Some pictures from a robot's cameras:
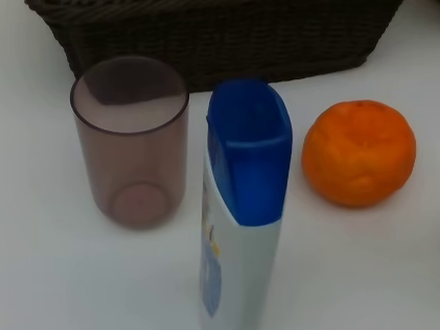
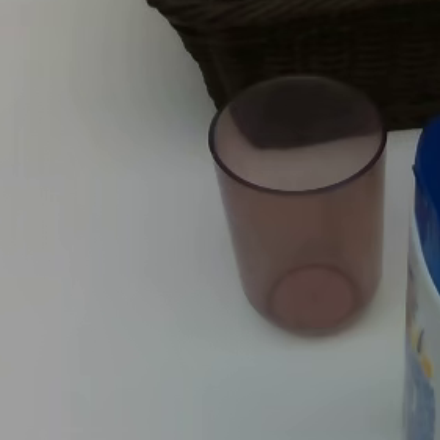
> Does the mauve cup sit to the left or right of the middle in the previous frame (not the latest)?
left
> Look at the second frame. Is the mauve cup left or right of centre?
right
